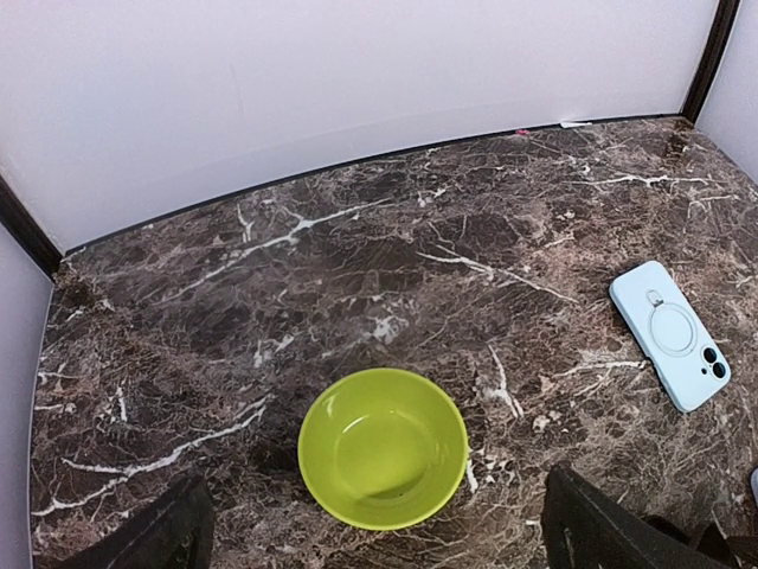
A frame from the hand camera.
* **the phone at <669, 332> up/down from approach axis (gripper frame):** Shift 8 centimeters down.
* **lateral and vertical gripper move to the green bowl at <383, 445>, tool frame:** Right 1 centimeter / down 14 centimeters.
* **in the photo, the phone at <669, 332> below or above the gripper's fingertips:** Above.
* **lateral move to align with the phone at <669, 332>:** Right 28 centimeters.
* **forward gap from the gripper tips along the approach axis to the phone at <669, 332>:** 21 centimeters.
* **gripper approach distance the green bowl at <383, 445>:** 15 centimeters.
